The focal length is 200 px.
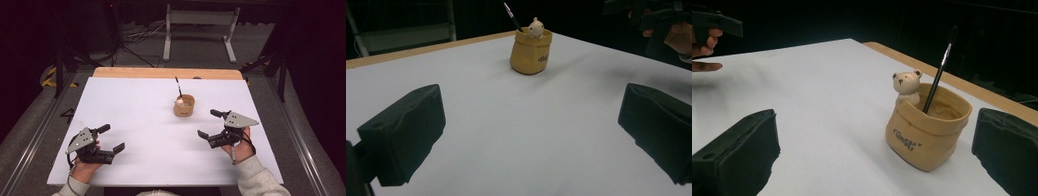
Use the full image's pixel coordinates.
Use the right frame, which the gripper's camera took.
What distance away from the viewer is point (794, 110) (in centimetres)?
31.7

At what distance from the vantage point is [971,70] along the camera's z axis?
5.739 ft

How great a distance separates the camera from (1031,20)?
2.908 feet

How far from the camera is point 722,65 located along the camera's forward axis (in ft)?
1.211

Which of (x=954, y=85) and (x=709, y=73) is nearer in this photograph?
(x=709, y=73)

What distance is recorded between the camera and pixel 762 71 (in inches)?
16.59

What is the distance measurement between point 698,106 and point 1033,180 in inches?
15.69

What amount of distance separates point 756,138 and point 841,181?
16.5cm

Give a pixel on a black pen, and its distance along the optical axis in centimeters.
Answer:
(939, 74), 21.1 centimeters

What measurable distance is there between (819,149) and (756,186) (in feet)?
0.612

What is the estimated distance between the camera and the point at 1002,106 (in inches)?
16.08

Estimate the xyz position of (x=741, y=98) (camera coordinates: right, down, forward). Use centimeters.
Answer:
(-21.0, 0.1, 33.2)

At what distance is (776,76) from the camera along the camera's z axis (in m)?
0.411

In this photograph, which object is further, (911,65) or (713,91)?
(911,65)

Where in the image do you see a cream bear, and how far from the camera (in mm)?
[906,85], 211 mm

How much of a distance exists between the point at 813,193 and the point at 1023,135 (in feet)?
0.620

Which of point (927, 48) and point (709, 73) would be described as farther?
point (927, 48)

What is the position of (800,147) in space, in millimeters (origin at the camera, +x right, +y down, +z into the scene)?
(-82, 63, 251)

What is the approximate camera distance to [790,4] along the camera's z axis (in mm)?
765
